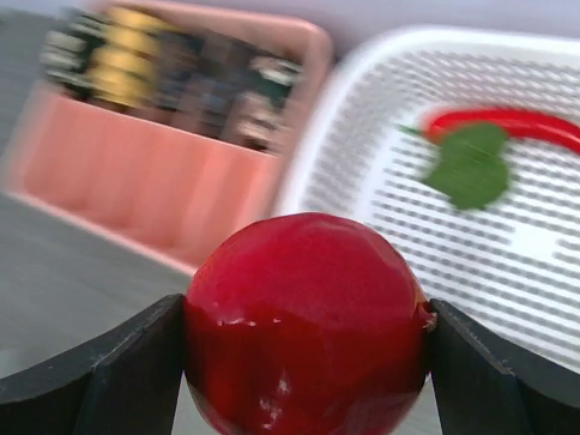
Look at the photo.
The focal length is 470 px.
**Question:** Does the green leaf at <472, 173> fit in 0.05 metres of space side to side?
**Answer:** no

**Question:** From the camera, how far is the green leaf at <472, 173>? [meters] Reply in plain English.
**Answer:** It's roughly 0.392 metres from the lens.

**Question:** depth of the red chili
[meters] Reply in plain English.
**Answer:** 0.383 metres.

